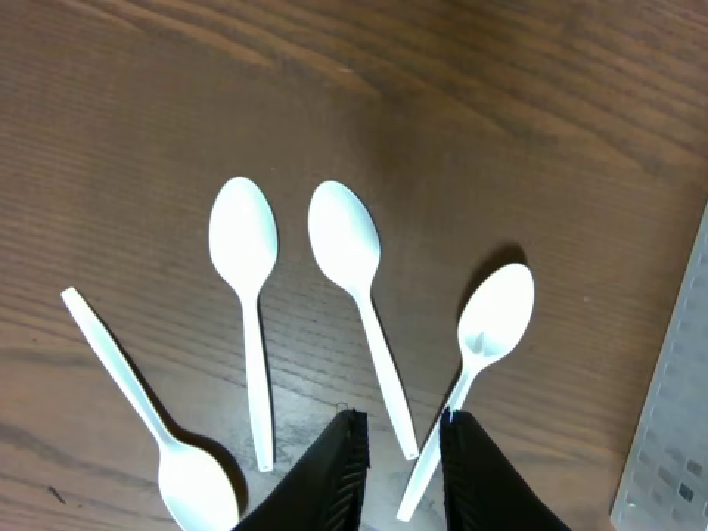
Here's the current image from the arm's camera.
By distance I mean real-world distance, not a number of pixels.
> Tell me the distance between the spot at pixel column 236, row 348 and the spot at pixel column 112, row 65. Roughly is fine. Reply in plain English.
As the crow flies, the spot at pixel column 236, row 348 to the spot at pixel column 112, row 65 is 0.17 meters.
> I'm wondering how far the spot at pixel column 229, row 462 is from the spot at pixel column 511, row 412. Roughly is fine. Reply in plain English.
The distance separating the spot at pixel column 511, row 412 and the spot at pixel column 229, row 462 is roughly 0.17 meters.
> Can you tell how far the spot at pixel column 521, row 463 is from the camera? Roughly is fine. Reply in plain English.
The distance from the camera to the spot at pixel column 521, row 463 comes out to 0.28 meters.
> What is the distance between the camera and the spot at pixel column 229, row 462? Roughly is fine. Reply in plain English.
Along the camera's viewing axis, the spot at pixel column 229, row 462 is 0.29 meters out.
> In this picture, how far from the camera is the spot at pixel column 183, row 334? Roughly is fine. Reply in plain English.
Relative to the camera, the spot at pixel column 183, row 334 sits at a depth of 0.28 meters.
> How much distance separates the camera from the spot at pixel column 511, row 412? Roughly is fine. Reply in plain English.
From the lens, the spot at pixel column 511, row 412 is about 0.28 meters away.
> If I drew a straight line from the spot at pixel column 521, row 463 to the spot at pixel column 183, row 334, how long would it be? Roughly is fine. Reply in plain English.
The spot at pixel column 521, row 463 and the spot at pixel column 183, row 334 sit about 0.21 meters from each other.
